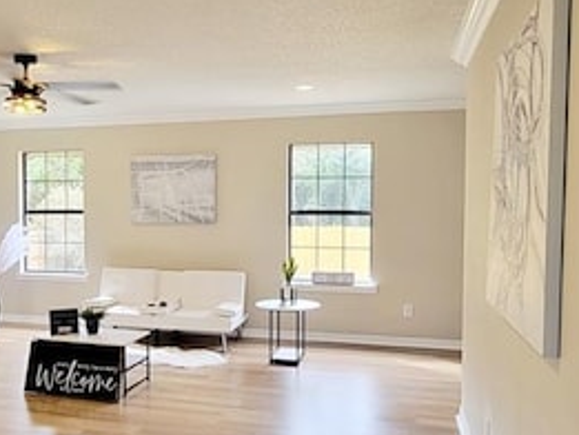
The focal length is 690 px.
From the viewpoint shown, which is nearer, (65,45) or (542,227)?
(542,227)

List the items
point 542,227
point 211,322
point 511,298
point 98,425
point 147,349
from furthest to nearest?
1. point 211,322
2. point 147,349
3. point 98,425
4. point 511,298
5. point 542,227

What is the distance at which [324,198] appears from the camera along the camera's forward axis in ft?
22.1

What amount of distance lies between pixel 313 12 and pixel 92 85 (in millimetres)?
1630

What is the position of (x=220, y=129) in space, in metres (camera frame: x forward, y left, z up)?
(6.80, 0.70, 0.87)

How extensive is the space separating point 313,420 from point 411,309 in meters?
2.54

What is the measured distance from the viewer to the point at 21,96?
393 cm

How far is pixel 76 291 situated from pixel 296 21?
479 centimetres

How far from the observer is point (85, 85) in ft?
13.6

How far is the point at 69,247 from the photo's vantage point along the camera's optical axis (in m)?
7.32

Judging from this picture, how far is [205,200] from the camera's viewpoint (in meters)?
6.85

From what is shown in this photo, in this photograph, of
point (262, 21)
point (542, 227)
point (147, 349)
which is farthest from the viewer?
point (147, 349)

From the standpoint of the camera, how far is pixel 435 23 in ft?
11.6

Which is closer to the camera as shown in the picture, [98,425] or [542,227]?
[542,227]

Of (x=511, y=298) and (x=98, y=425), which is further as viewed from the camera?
(x=98, y=425)

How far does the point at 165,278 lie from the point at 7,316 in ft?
6.71

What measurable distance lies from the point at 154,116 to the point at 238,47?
10.3 feet

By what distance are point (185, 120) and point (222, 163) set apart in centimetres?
58

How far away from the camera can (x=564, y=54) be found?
1795 millimetres

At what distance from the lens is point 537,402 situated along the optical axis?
83.4 inches

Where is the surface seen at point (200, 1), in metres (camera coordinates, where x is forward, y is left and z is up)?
(3.00, 0.40, 0.95)

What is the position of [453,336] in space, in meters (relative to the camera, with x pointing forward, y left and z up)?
(6.53, -1.46, -1.09)

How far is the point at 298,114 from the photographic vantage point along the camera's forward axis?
260 inches
